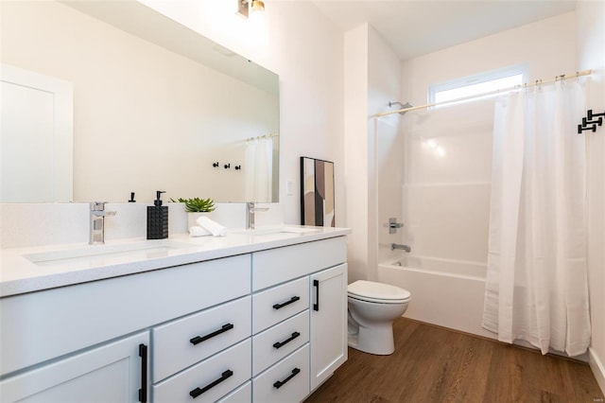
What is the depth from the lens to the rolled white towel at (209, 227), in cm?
132.0
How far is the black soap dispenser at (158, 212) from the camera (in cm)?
122.7
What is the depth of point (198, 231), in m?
1.31
